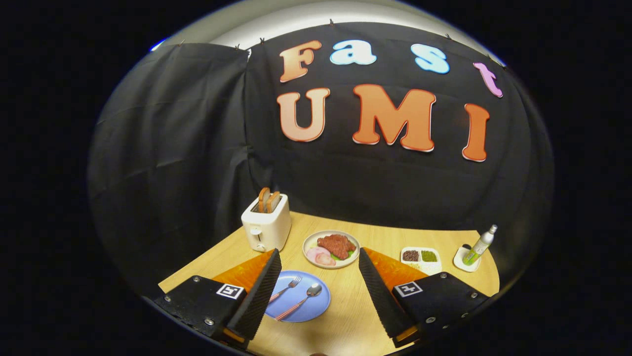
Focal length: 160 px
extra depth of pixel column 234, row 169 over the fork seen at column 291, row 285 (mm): 432
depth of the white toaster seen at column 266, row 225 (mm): 347
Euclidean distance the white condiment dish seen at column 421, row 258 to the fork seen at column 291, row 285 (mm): 336
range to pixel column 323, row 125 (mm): 563
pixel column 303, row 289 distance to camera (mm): 264
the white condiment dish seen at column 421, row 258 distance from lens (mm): 325
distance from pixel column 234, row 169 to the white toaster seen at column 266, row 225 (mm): 497
